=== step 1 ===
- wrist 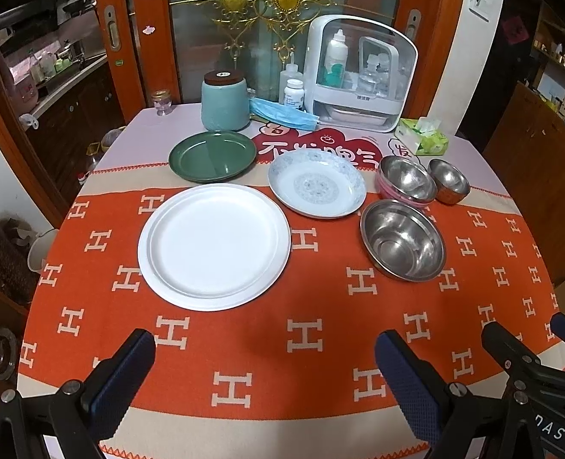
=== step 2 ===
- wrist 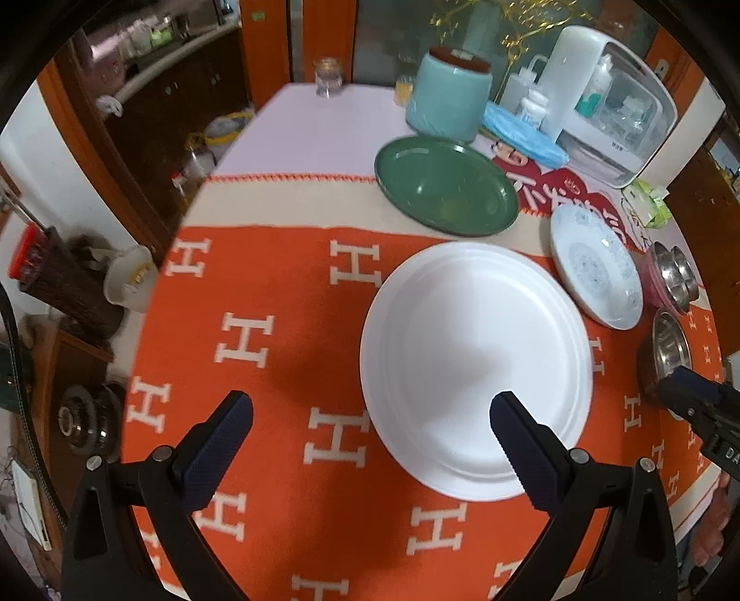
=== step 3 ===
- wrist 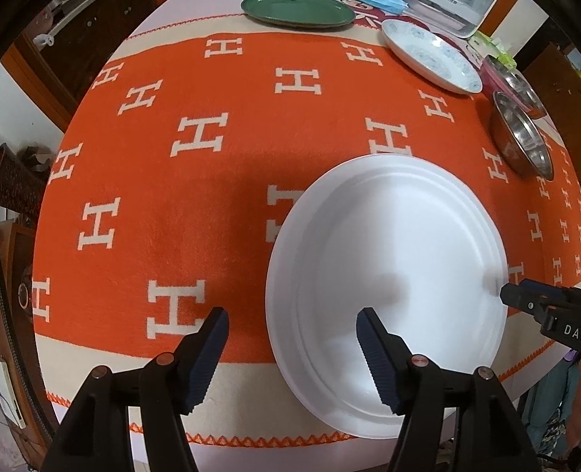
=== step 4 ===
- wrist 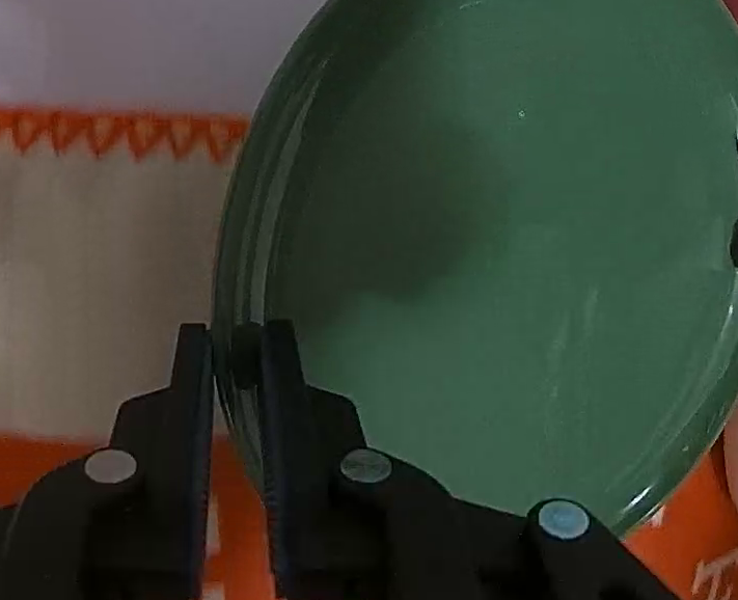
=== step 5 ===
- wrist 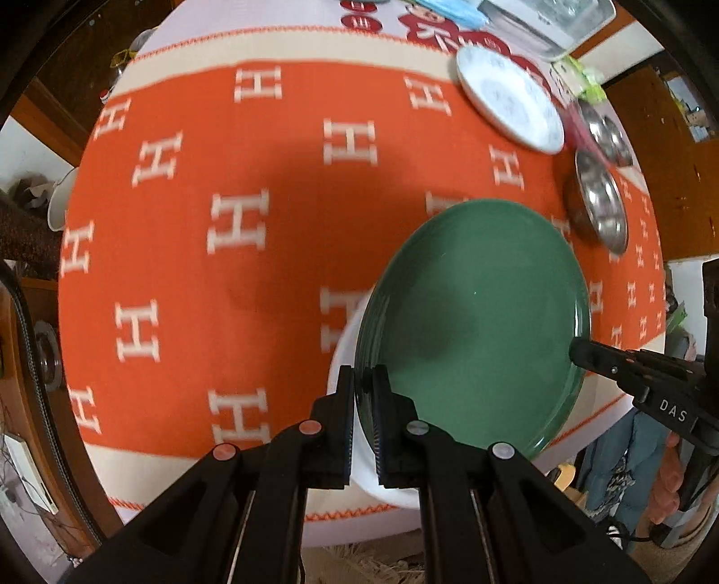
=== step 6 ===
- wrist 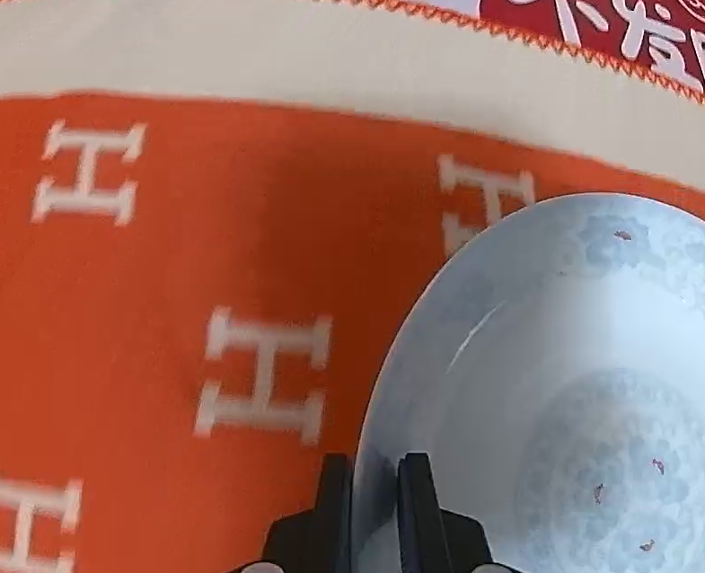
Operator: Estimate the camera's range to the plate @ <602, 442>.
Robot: 5.7 in
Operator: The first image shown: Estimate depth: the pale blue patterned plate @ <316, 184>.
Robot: 19.1 in
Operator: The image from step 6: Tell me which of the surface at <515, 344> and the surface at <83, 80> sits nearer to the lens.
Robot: the surface at <515, 344>
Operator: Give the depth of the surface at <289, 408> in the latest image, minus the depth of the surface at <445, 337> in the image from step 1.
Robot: -5.0 in
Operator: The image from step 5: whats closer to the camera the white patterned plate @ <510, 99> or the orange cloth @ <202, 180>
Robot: the orange cloth
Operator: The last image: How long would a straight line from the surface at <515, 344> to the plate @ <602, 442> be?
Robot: 1.6 in
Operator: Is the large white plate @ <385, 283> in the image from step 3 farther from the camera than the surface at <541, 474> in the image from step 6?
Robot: yes
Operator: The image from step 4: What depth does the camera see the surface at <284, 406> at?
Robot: 3.8 in
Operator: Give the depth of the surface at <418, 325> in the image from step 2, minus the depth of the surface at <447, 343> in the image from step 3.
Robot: 2.9 in
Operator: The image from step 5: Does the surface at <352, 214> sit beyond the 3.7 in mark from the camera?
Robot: yes
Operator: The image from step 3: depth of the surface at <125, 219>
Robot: 6.5 in
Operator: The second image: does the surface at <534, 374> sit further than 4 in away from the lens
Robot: yes
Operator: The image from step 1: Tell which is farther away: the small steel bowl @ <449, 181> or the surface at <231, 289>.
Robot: the small steel bowl @ <449, 181>
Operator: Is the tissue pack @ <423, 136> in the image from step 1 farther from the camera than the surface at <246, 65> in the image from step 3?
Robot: yes
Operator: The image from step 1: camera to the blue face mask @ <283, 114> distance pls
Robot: 23.7 in
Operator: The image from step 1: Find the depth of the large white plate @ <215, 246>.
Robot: 15.1 in
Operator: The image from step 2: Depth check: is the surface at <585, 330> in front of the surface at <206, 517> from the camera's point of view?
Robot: no
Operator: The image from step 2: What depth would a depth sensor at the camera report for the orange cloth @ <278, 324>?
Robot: 8.9 in
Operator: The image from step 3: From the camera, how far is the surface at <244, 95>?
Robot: 8.0 in
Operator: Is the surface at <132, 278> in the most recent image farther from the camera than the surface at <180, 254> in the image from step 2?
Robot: no
